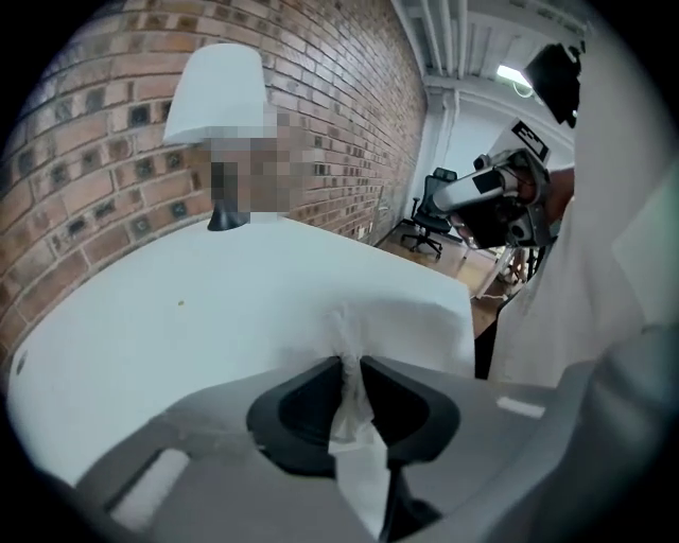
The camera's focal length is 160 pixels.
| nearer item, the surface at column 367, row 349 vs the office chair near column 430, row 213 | the surface at column 367, row 349 |
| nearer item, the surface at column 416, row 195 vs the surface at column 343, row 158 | the surface at column 343, row 158 |
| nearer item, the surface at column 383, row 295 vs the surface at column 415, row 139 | the surface at column 383, row 295 |
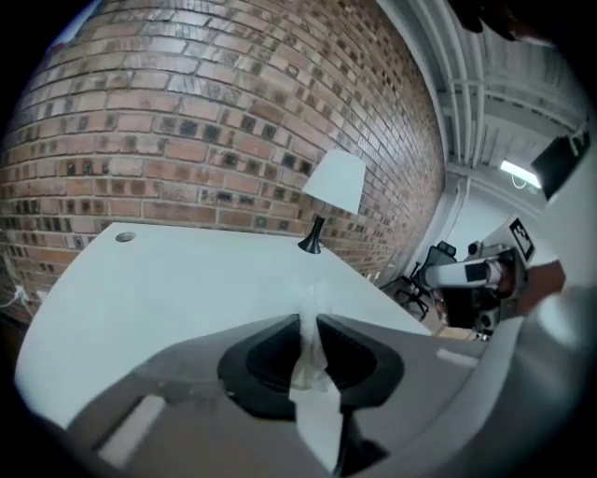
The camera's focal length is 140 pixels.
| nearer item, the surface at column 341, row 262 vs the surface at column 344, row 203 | the surface at column 344, row 203 |
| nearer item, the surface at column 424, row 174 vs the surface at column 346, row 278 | the surface at column 346, row 278 |
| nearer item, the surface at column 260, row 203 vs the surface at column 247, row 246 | the surface at column 247, row 246 |
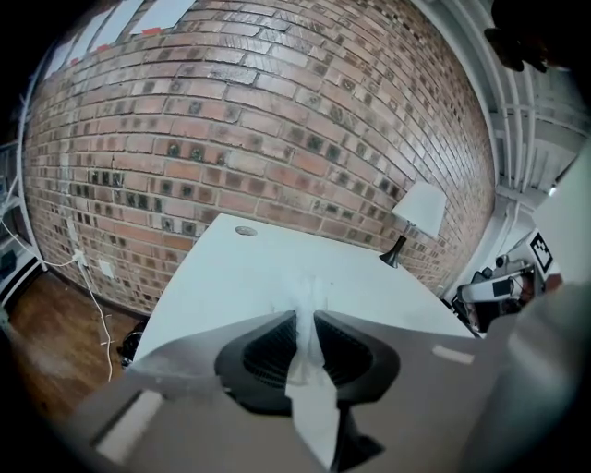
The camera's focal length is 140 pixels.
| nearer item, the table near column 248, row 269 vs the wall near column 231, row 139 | the table |
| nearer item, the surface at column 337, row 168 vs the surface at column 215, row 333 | the surface at column 215, row 333 |
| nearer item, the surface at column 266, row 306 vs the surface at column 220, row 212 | the surface at column 266, row 306 |
